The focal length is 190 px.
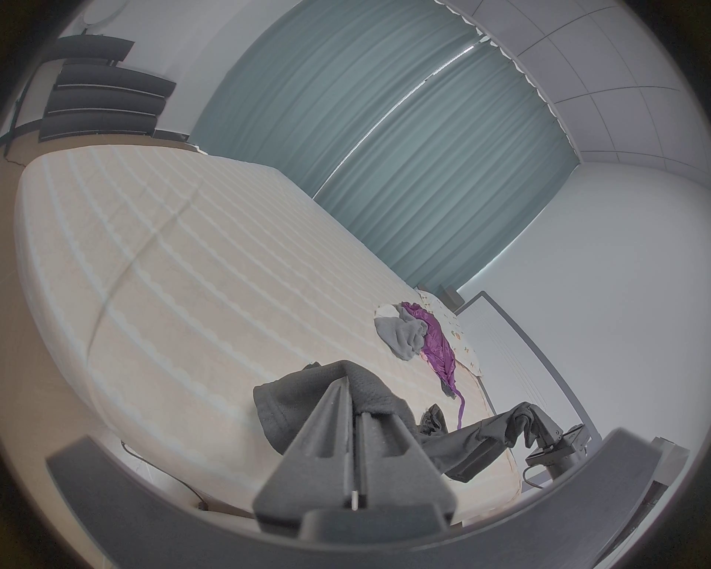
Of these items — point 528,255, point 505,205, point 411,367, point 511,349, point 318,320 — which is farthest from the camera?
point 505,205

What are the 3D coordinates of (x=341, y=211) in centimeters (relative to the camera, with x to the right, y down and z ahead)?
(-11.8, -66.0, 167.7)

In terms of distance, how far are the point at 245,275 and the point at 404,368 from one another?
529mm

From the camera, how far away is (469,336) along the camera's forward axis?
4.503 ft

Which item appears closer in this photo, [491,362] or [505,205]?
[491,362]

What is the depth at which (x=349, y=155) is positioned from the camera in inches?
57.10

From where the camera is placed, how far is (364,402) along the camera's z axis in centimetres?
7.4

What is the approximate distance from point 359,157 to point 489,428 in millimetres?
1807

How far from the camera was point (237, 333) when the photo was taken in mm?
278

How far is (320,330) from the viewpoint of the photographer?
1.425 ft

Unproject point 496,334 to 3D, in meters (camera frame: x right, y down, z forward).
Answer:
(1.031, 0.367, 1.186)

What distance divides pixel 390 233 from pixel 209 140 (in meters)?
2.136

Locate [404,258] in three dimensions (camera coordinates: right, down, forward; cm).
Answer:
(47.7, -25.7, 182.2)

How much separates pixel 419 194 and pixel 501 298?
3.744 ft

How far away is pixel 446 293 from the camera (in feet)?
6.080

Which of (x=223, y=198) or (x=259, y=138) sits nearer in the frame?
(x=223, y=198)

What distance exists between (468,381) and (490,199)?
1.596 meters

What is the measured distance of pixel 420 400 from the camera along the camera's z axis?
50.7 cm

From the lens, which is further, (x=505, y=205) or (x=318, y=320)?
(x=505, y=205)

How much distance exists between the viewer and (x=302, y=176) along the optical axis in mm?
1551

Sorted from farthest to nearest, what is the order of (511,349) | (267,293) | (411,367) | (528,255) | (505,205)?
(505,205) → (528,255) → (511,349) → (411,367) → (267,293)

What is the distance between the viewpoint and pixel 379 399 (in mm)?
76

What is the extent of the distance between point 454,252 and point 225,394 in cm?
199.5
